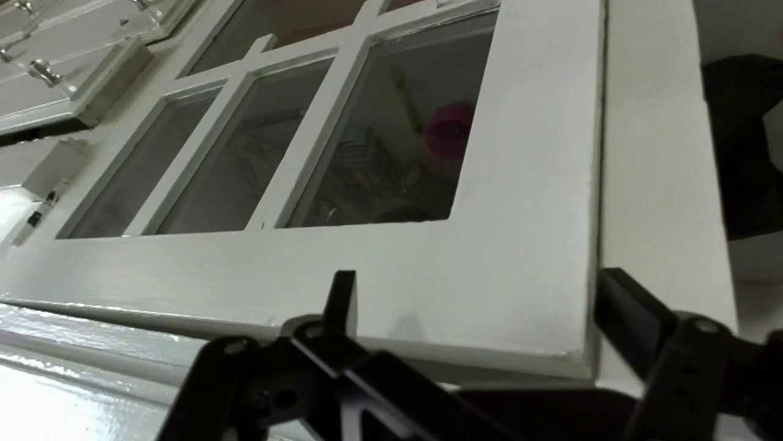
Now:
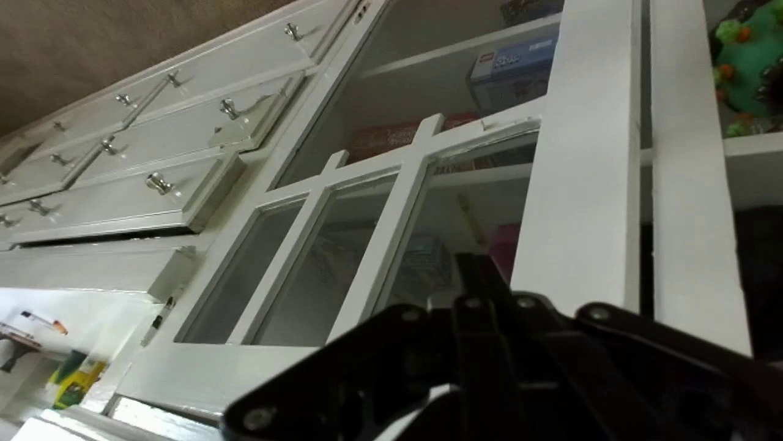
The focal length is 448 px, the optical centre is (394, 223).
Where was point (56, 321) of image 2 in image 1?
out of view
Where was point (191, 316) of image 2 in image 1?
[77, 213]
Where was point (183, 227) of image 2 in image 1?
[72, 119]
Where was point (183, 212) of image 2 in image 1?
[71, 101]
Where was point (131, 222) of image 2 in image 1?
[13, 119]
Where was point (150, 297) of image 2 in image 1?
[26, 192]
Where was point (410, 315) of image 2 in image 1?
on the gripper
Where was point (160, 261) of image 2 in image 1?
[40, 151]
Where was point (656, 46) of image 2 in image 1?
out of view
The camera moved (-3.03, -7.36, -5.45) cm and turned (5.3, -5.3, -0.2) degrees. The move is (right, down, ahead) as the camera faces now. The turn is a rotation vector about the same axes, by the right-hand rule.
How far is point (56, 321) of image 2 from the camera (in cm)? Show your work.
Match in image 1: out of view, so can't triangulate
Estimated depth ≈ 84.1 cm
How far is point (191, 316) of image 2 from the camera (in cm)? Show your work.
Match in image 1: (77, 213)
Lens distortion: small
With the camera's turn undone = (77, 213) rotated by (-5.3, 5.3, 0.2) degrees = (135, 253)
Parallax in y = 253 - 316 = -63 px
Pixels from centre = 253 - 223 = 30 px
Depth = (focal length × move down - pixels from centre × move ahead) / parallax = (448 × (-7.36) - 30 × (-5.45)) / (-63) = (-3297.28 - (-163.5)) / (-63) = -3133.78 / (-63) = 49.7 cm
